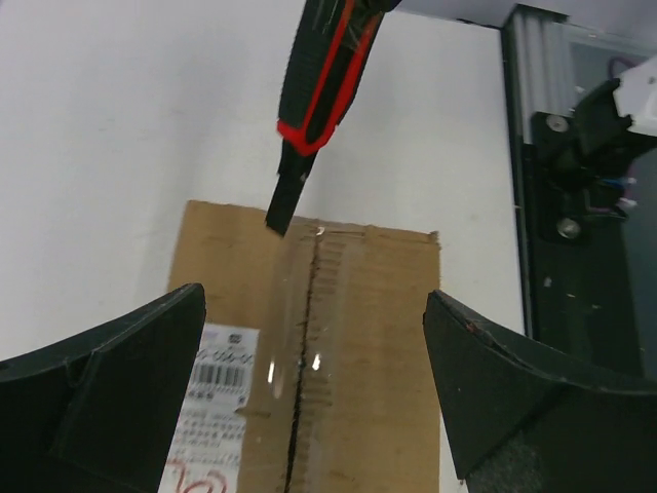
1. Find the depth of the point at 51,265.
Roughly 16.7 inches.
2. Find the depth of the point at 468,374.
Roughly 4.0 inches.
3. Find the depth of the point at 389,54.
Roughly 23.2 inches.
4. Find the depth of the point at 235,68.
Roughly 21.2 inches.
